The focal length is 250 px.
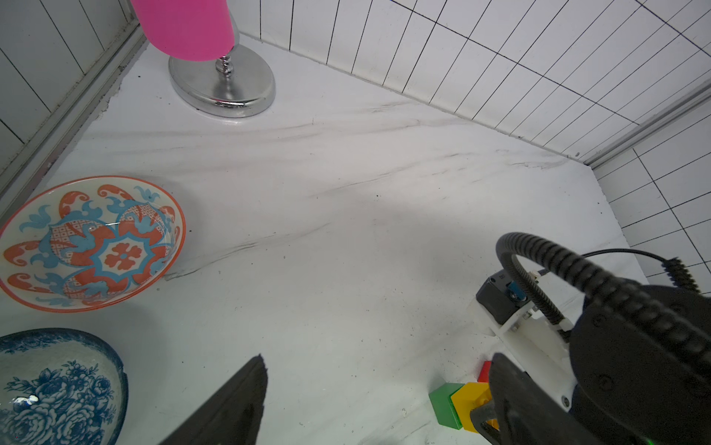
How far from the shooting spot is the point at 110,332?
9.11 inches

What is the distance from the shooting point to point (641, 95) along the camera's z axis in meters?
0.59

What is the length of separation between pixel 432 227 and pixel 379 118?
0.761 ft

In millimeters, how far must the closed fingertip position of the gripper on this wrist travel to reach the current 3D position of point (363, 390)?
230

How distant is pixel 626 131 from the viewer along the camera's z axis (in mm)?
670

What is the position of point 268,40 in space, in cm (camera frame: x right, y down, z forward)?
(-19.0, -32.9, 48.0)

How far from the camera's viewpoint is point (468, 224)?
0.46m

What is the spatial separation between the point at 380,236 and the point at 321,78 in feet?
1.05

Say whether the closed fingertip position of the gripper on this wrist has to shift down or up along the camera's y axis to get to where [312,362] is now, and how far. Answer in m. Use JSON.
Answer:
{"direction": "down", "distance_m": 0.094}

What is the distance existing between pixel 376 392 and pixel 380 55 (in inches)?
21.52

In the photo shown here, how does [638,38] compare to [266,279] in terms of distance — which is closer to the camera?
[266,279]

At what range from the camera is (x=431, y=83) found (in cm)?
55.6

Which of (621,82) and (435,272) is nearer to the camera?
(435,272)

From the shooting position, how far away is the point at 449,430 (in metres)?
0.30

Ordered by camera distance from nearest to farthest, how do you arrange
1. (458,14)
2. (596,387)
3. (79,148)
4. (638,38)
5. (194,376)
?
(596,387) → (194,376) → (79,148) → (458,14) → (638,38)

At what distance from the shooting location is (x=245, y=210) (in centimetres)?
32.3

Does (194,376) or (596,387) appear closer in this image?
(596,387)

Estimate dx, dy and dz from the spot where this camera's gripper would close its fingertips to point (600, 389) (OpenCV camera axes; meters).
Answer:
(0.104, 0.019, 0.016)

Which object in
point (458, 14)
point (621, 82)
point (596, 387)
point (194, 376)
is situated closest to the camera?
point (596, 387)

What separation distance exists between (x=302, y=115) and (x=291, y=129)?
0.128 ft

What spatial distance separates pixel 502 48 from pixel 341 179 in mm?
420

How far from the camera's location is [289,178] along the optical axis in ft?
1.20

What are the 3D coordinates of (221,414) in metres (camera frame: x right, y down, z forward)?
(-0.039, 0.048, 0.067)

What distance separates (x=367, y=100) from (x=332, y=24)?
0.14m

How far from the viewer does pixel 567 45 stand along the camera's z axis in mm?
497

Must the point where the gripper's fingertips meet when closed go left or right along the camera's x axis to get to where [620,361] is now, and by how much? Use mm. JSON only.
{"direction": "right", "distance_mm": 111}

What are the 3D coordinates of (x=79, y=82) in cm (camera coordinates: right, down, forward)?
(-41.0, -18.7, 35.5)
